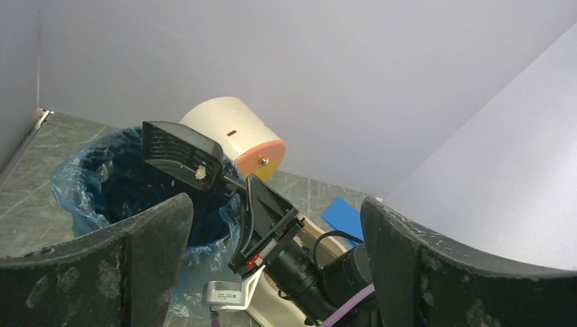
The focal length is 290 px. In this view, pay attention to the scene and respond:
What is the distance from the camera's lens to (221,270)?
0.383m

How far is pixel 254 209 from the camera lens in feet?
1.270

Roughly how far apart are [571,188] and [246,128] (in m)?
0.810

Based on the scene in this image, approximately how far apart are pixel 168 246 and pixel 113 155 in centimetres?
36.9

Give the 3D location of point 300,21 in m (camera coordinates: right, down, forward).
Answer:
(0.030, -0.339, 0.691)

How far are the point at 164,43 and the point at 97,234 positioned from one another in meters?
0.700

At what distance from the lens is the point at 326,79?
810 mm

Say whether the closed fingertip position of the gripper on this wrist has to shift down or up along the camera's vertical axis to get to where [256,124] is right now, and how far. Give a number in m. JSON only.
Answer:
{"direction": "up", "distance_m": 0.112}

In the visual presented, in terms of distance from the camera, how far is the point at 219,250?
1.276 feet

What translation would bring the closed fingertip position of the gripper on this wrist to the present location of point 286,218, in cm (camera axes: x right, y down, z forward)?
(0.4, 5.2, 23.6)

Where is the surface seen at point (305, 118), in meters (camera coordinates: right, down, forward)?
(0.053, -0.143, 0.893)

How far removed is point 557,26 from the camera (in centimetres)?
80.2

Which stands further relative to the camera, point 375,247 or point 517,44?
point 517,44

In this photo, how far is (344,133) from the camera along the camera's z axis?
96.0 centimetres

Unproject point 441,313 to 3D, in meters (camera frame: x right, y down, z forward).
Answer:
(0.038, 0.036, 0.071)

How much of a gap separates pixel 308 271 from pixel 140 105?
65.2 cm

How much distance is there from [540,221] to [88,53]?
1.190 metres

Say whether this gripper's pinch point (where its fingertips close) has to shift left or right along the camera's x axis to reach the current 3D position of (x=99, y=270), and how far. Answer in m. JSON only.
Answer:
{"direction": "left", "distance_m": 0.043}

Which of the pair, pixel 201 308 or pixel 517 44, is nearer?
pixel 201 308

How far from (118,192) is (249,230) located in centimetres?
27.8

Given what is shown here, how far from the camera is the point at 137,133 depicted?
467 millimetres

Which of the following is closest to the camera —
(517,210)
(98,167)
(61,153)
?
(98,167)

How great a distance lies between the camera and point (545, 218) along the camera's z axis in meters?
0.752

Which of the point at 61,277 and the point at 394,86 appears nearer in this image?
the point at 61,277

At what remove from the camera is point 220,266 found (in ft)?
1.258

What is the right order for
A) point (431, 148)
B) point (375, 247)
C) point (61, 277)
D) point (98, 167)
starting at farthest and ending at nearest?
1. point (431, 148)
2. point (98, 167)
3. point (375, 247)
4. point (61, 277)

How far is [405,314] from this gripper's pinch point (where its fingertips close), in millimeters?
78
